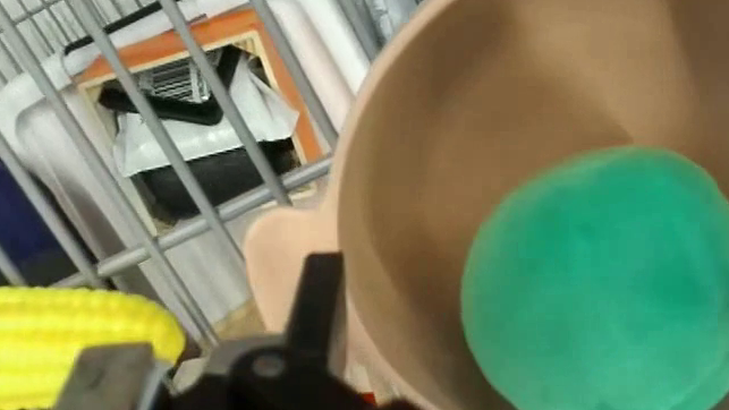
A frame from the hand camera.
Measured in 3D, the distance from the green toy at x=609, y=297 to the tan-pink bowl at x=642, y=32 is 6 centimeters.
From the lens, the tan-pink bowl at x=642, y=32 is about 18 centimeters away.
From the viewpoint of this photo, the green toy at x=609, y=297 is 18 centimeters away.
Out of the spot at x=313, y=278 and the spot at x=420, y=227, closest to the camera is the spot at x=313, y=278.
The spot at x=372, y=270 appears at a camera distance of 20 centimeters.
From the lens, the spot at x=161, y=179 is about 62 centimeters away.
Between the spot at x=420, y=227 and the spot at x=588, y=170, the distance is 5 centimeters.
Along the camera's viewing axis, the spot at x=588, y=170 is 19 centimeters out.
